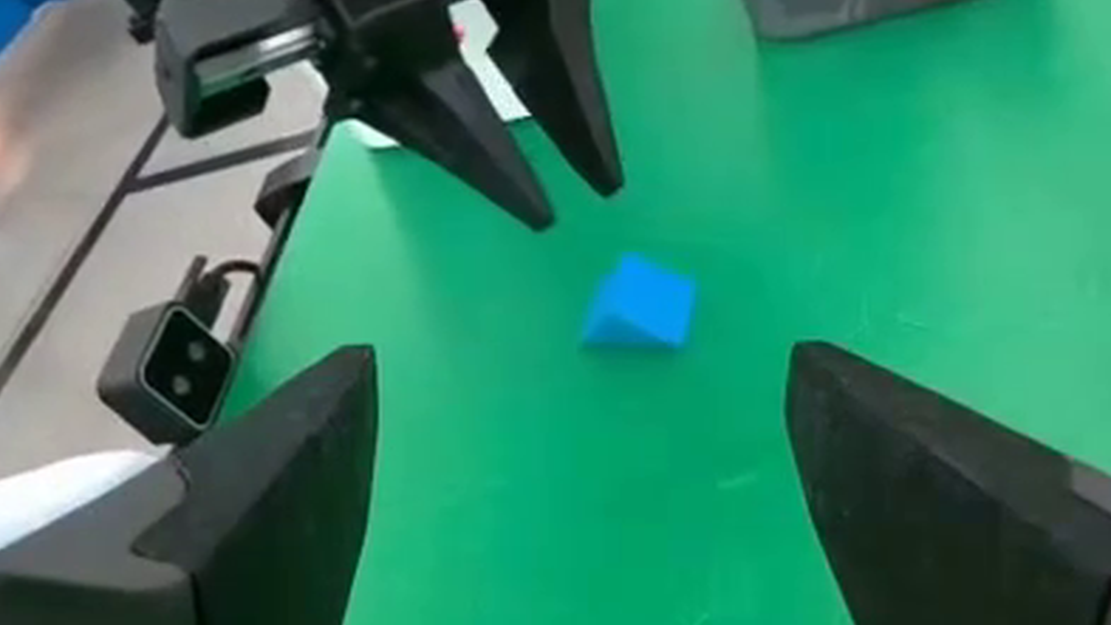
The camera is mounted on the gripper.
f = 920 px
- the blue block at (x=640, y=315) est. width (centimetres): 3
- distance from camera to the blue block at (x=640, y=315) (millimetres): 311
